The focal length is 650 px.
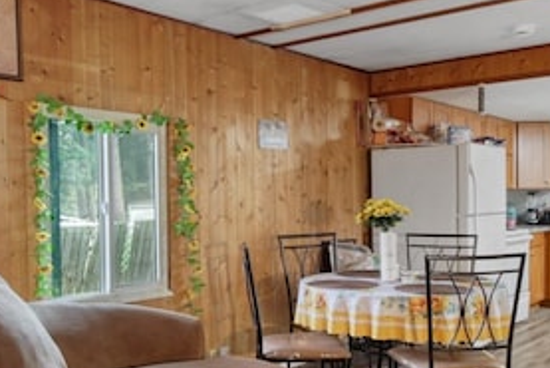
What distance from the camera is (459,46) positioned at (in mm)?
4960

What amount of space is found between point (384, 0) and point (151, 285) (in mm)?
2186

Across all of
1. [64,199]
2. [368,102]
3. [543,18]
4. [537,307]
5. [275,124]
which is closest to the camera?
[64,199]

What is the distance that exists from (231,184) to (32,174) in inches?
60.8

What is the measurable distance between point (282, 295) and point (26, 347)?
281 centimetres

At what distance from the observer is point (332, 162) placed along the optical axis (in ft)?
18.2

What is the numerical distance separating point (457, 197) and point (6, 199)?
3602mm

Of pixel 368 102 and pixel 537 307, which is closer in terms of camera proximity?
pixel 368 102

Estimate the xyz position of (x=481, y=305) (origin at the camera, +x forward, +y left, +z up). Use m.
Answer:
(3.24, -1.03, -0.61)

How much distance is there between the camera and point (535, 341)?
5.63 m

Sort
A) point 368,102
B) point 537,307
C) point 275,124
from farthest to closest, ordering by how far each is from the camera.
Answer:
point 537,307
point 368,102
point 275,124

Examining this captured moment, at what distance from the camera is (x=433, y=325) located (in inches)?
125

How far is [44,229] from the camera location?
10.8 ft

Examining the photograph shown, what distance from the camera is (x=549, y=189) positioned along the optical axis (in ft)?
26.8

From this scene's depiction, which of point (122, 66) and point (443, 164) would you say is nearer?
point (122, 66)

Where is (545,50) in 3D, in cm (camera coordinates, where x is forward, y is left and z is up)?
(485, -197, 97)

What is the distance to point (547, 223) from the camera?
7.89 metres

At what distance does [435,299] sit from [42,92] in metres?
2.27

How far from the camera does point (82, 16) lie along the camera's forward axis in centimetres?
360

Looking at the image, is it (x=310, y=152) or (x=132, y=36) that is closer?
(x=132, y=36)

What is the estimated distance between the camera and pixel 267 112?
487cm

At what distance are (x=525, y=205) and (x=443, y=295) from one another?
553cm

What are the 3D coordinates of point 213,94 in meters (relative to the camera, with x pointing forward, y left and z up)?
(4.43, 0.42, 0.60)
